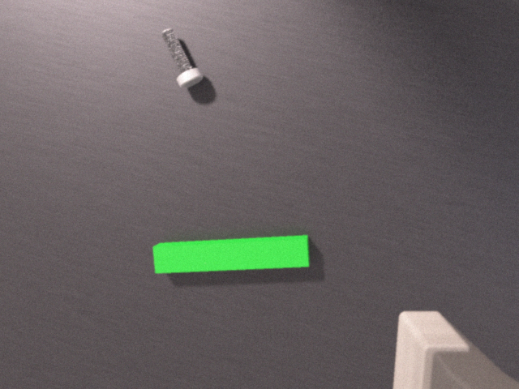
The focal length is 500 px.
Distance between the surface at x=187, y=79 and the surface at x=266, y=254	11 centimeters
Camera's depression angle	80°
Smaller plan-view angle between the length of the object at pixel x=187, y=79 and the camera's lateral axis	63°
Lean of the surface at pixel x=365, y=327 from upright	90°
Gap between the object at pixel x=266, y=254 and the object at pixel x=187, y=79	10 centimeters
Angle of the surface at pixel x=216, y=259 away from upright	90°
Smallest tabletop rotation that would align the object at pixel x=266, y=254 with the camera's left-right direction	4°
